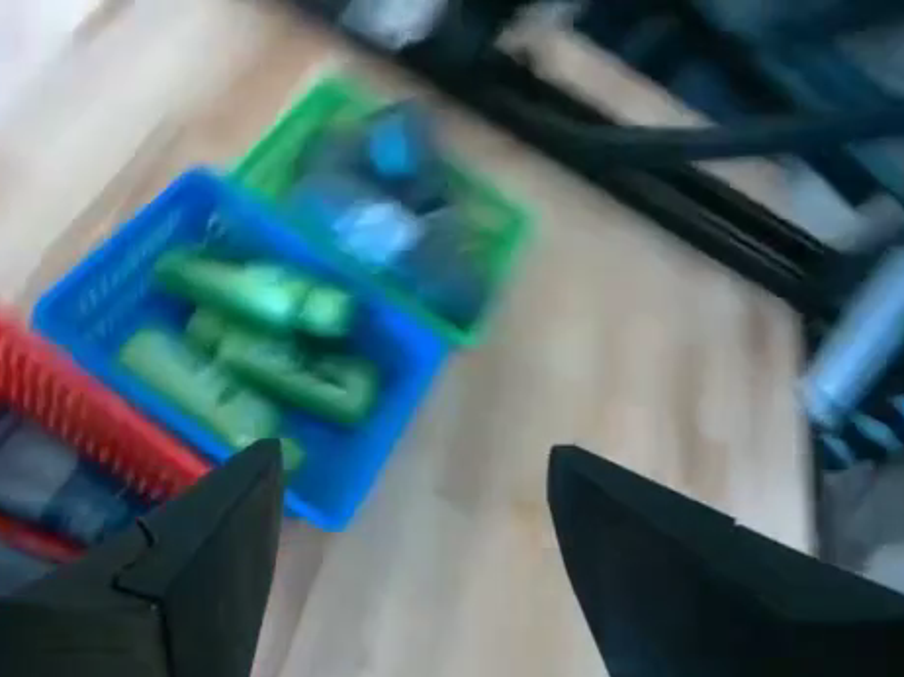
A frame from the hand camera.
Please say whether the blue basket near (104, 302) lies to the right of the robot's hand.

No

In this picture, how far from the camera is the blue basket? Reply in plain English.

The estimated depth of the blue basket from the camera is 0.281 m.

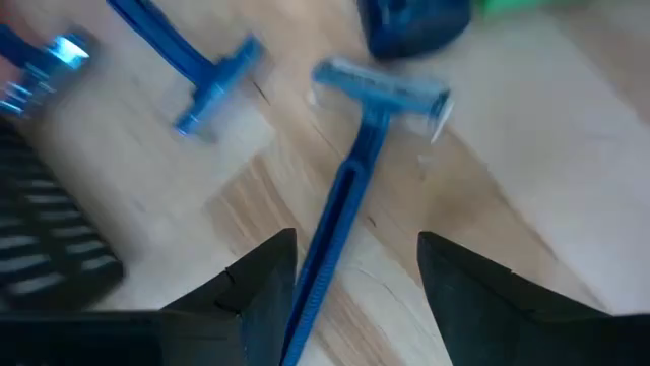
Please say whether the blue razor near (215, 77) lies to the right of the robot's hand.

No

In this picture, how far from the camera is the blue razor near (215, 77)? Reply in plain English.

The estimated depth of the blue razor near (215, 77) from the camera is 0.108 m.

